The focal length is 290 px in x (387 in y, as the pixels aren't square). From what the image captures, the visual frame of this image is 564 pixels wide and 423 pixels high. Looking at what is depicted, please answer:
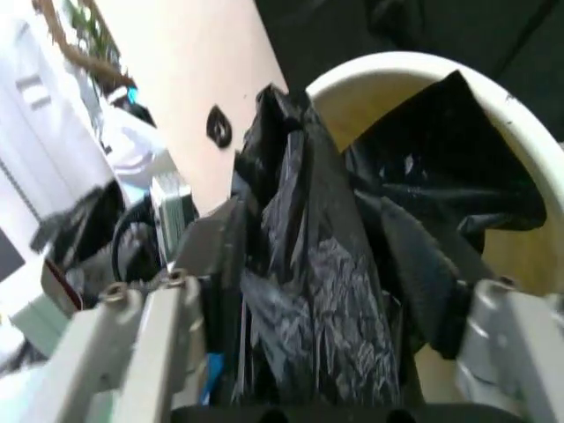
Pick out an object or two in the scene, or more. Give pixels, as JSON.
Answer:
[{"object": "bag", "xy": [308, 265]}]

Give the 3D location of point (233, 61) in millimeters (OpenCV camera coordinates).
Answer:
(-81, -205, 510)

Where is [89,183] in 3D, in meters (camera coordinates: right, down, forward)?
(-0.767, -0.093, 1.146)

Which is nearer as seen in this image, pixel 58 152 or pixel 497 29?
pixel 497 29

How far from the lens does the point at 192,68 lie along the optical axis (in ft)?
1.84

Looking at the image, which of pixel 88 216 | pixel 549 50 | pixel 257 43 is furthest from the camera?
pixel 88 216

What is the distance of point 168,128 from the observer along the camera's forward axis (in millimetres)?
668

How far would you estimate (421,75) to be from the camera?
201 mm

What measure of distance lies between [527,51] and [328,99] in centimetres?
22.9

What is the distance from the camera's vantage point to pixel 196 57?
547mm

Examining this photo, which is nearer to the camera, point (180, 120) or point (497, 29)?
point (497, 29)

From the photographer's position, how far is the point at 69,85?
1.12m

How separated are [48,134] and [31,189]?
0.17 meters

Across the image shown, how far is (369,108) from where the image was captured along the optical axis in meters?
0.23

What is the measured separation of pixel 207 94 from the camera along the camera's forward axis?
22.49 inches

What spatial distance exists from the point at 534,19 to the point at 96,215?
41.16 inches

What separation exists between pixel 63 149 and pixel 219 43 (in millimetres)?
926

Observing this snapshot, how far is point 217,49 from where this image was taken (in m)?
0.52
